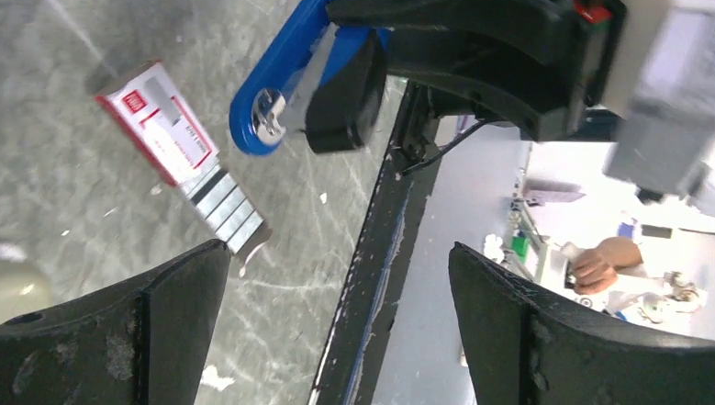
Identify the one closer to the camera: the surface at column 552, row 127 or the surface at column 657, row 185. The surface at column 657, row 185
Judging from the image, how far is the surface at column 182, row 366 from the surface at column 279, row 58, in cm? 14.7 cm
The surface at column 200, row 183 or the surface at column 681, row 261: which one is nearer the camera? The surface at column 200, row 183
What is the true 3D distance from the surface at column 657, row 185 to the surface at column 127, row 390, in cm? 15.6 cm
The surface at column 279, row 58 — depth, in cm? 19.7 cm
distance from camera to the surface at column 182, row 366, in cm? 11.0 cm
